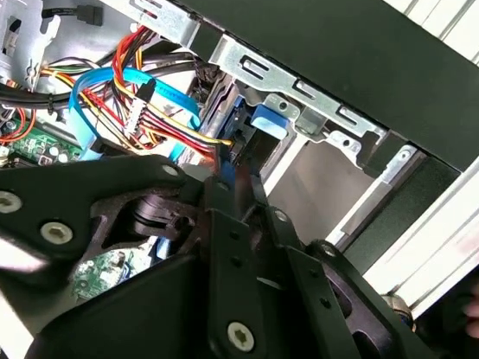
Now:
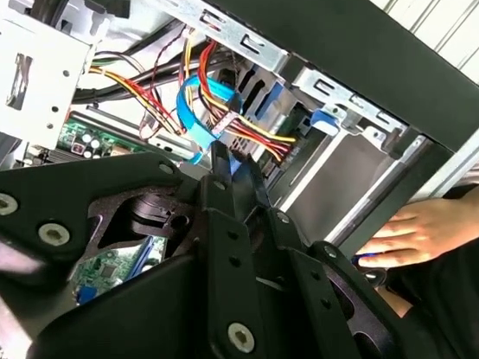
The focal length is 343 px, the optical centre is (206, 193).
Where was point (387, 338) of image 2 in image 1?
on the gripper
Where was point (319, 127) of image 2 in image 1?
[260, 126]
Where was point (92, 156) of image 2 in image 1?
hidden
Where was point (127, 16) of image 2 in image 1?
[100, 24]
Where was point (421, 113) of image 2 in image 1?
[401, 110]
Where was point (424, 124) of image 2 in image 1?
[407, 126]
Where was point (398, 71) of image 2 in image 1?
[355, 45]
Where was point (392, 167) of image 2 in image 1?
[371, 189]
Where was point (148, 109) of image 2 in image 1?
[99, 118]
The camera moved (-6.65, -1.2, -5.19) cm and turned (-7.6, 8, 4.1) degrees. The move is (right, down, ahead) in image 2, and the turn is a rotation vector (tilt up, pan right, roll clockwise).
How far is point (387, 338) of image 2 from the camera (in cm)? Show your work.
Same point in image 1: it moves with the camera, so can't triangulate
Depth: about 9.2 cm
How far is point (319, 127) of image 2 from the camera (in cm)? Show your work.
Same point in image 1: (260, 126)
Lens distortion: small
With the camera's turn undone = (260, 126) rotated by (7.6, -8, -4.1) degrees = (206, 76)
Disparity in x = 206 - 319 = -113 px
Pixels from centre = 206 - 206 = 0 px
Depth = (focal length * move right - pixels from centre * move ahead) / disparity = (343 * (-6.65) - 0 * (-5.19)) / (-113) = (-2280.95 - 0) / (-113) = -2280.95 / (-113) = 20.2 cm
